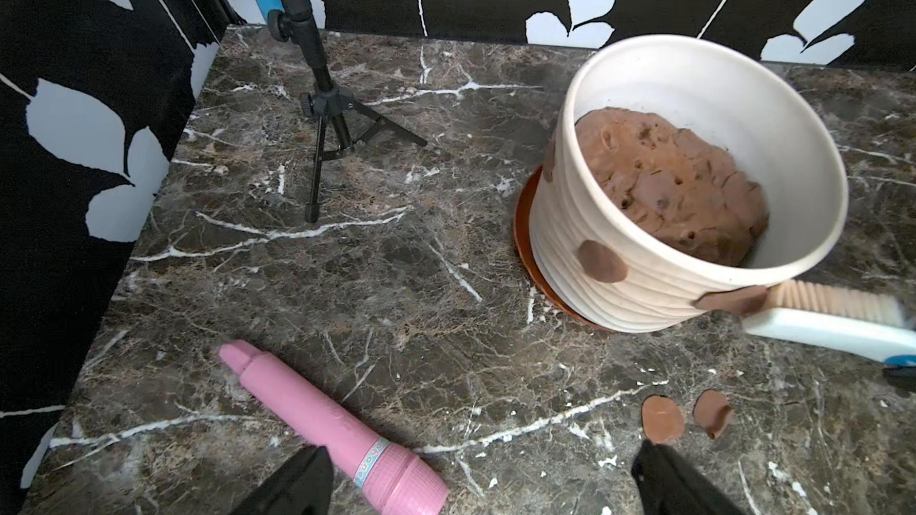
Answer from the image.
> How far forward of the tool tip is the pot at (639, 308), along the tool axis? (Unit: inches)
6.2 in.
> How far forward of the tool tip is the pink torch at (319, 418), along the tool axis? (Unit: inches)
5.4 in.
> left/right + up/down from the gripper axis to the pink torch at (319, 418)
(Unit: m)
0.136 m to the left, 0.147 m down.
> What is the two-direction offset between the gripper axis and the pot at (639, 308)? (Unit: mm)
118 mm to the right, 58 mm down.
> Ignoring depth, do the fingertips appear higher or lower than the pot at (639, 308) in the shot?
Lower.
